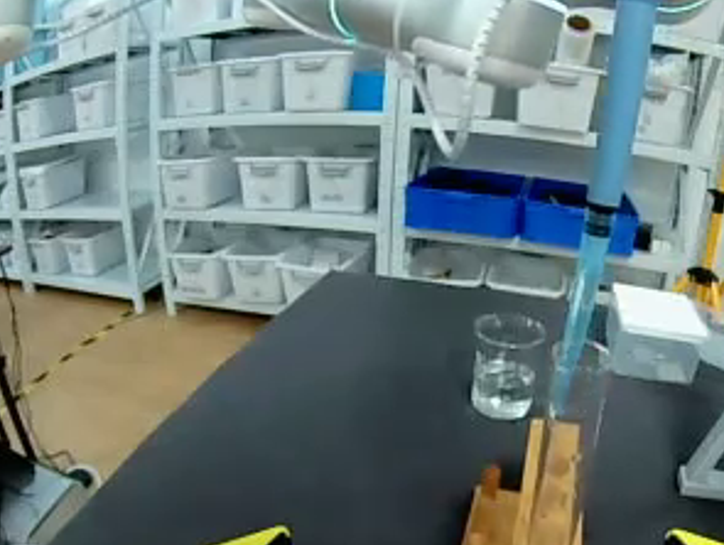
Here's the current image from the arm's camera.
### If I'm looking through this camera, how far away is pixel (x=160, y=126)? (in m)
2.23 m

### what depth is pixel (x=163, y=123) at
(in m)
2.22 m

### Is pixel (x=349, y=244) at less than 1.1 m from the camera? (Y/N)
N

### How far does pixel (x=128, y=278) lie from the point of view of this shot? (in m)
2.72 m

